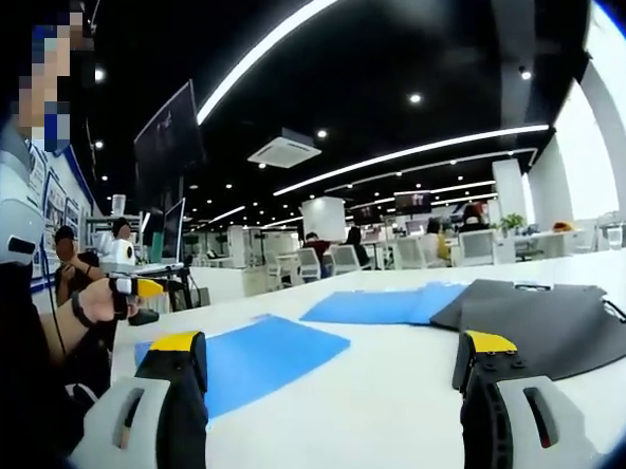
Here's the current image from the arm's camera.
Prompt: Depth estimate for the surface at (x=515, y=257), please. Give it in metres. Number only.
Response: 2.20

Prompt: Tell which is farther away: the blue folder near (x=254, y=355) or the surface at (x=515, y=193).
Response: surface at (x=515, y=193)

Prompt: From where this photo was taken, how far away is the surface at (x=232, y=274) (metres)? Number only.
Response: 2.26

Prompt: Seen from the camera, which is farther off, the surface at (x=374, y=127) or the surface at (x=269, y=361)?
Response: surface at (x=374, y=127)

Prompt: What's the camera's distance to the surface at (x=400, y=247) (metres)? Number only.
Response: 3.01

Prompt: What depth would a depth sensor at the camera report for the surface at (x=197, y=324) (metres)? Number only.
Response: 0.47

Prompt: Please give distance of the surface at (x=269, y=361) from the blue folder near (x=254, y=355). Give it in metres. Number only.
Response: 0.03

